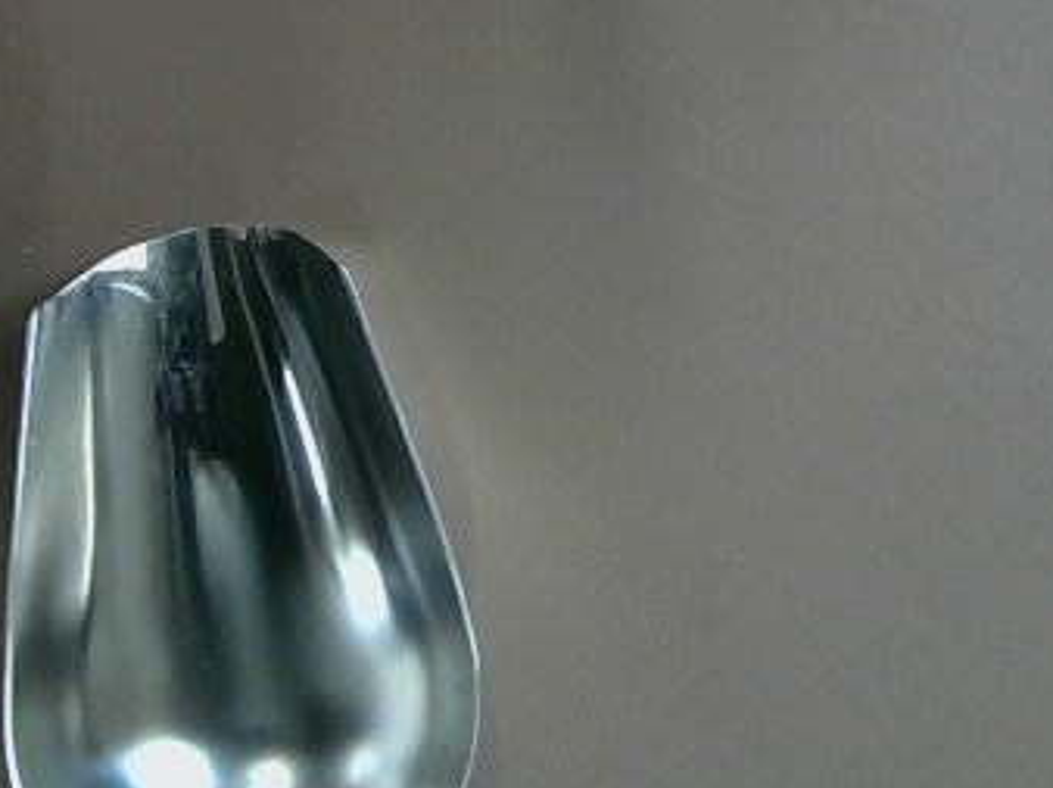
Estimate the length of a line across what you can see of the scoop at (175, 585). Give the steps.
True size: about 9.4 cm
Edge pixels: (7, 585), (462, 585)
Apparent size = 462 - 7 = 455 px
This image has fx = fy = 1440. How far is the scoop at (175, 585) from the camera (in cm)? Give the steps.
Distance = focal length * true size / apparent size = 1440 * 9.4 / 455 = 29.7 cm
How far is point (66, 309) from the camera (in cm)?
30.9
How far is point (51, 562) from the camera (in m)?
0.300
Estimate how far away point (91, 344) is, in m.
0.308
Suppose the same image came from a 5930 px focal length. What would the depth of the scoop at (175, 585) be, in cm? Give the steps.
Distance = focal length * true size / apparent size = 5930 * 9.4 / 455 = 122.5 cm
